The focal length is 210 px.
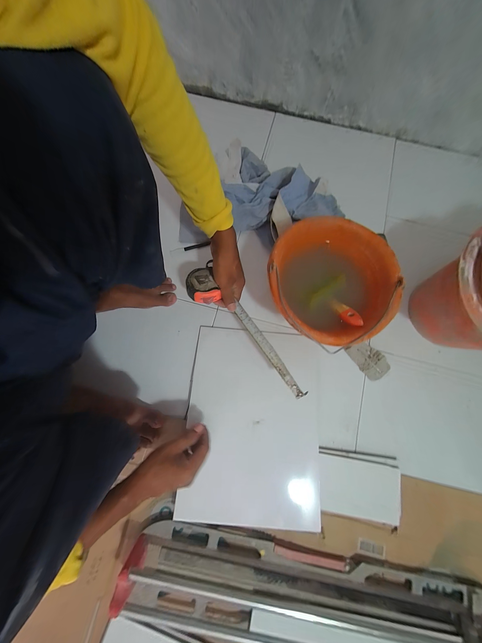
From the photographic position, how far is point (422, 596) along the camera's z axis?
415 millimetres

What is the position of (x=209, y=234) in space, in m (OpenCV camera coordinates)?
(-0.056, -0.154, 0.366)

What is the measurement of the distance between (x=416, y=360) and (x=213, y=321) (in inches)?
20.72

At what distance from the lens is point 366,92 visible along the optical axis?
57.8cm

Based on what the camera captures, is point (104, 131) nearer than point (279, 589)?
Yes

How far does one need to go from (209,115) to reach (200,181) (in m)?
0.715

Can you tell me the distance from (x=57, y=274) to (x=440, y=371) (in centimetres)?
78.4

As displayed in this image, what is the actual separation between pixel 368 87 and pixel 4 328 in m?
0.943

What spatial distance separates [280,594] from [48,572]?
18.16 inches

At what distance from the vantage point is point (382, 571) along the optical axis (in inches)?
16.85

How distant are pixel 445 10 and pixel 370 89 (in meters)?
0.158

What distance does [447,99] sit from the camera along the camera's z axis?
558 millimetres

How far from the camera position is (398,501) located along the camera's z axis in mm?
439

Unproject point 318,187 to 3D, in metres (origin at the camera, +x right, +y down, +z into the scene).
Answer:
(0.196, -0.340, 0.526)

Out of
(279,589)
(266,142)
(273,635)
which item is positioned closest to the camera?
(273,635)

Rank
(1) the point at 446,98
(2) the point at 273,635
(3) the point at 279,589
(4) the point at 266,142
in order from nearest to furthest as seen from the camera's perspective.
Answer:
(2) the point at 273,635
(3) the point at 279,589
(1) the point at 446,98
(4) the point at 266,142

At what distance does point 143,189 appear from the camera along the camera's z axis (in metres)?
0.247

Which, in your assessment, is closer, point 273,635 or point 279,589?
point 273,635

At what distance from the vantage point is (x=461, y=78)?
508mm

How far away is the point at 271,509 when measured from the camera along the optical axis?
1.401 ft

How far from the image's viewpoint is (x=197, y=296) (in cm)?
42.9

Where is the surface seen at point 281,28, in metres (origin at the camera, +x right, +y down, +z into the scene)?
(0.107, -0.769, 0.543)

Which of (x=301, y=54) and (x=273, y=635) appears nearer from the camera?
(x=273, y=635)
